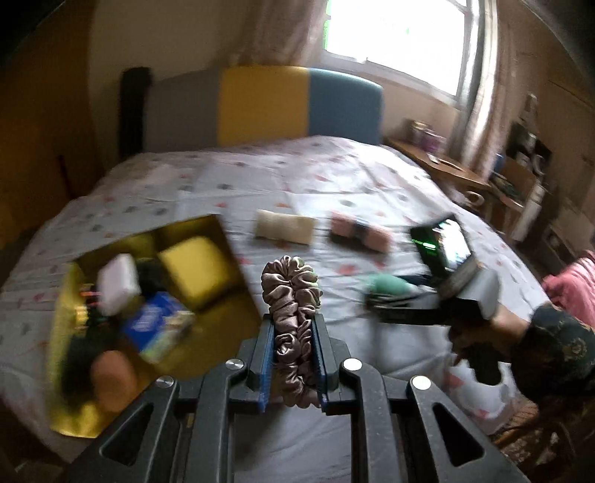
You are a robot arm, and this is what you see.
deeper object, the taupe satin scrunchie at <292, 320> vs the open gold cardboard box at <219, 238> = open gold cardboard box
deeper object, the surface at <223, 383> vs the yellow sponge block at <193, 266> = yellow sponge block at <193, 266>
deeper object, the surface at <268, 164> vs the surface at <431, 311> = surface at <268, 164>
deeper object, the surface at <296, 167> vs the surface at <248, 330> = surface at <296, 167>
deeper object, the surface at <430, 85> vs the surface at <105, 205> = surface at <430, 85>
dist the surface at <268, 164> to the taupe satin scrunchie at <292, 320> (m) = 0.632
